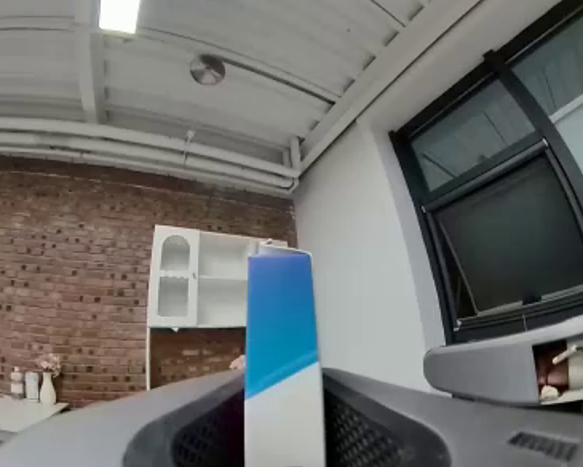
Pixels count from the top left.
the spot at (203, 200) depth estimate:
2.05 m
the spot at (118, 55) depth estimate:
1.21 m
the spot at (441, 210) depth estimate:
1.52 m
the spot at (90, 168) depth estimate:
1.60 m
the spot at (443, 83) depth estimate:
1.44 m
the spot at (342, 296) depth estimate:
1.75 m
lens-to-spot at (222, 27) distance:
1.24 m
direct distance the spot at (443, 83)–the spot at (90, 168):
2.82 m
